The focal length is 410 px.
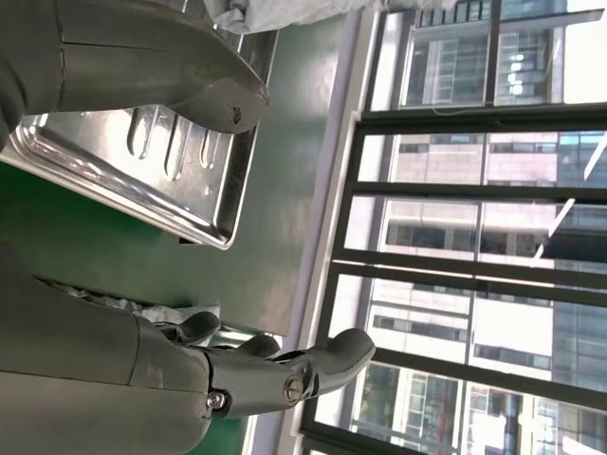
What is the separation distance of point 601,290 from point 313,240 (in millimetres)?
1762

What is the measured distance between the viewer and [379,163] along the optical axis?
3343mm

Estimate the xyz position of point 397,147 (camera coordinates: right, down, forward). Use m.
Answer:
(0.736, -0.635, 3.333)

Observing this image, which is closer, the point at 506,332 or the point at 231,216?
the point at 231,216

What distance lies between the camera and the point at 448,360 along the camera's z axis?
2770 mm

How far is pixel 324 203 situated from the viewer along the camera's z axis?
3.05 metres

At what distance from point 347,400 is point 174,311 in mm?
2755

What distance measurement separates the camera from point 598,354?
8.206 feet

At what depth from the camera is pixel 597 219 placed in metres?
2.71

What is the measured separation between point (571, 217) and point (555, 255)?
267 millimetres

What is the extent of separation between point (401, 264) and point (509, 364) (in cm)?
90.8

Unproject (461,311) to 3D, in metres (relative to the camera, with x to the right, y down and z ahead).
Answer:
(1.047, 0.565, 2.837)

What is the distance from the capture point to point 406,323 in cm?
293.8

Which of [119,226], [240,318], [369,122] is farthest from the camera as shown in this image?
[369,122]

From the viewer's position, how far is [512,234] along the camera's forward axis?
9.394 ft

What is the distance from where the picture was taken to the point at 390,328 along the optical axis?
2.97 metres

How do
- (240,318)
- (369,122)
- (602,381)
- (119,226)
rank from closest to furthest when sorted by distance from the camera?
(119,226) → (240,318) → (602,381) → (369,122)

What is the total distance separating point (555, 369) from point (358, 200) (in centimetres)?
168.9

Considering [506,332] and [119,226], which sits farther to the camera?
[506,332]

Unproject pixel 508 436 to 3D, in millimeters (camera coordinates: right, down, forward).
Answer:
(1203, 1236, 2502)

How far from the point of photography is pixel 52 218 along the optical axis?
0.959ft

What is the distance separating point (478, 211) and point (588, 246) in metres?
0.66

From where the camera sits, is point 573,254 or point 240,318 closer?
point 240,318
